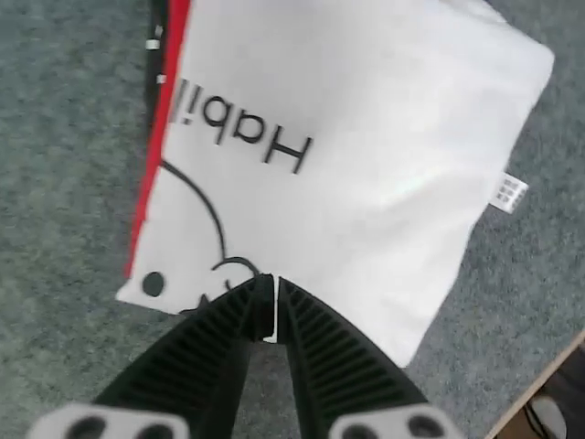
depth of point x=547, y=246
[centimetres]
24.7
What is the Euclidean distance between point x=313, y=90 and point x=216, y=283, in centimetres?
11.8
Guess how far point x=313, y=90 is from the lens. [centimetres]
21.3
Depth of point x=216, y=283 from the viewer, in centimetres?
23.3
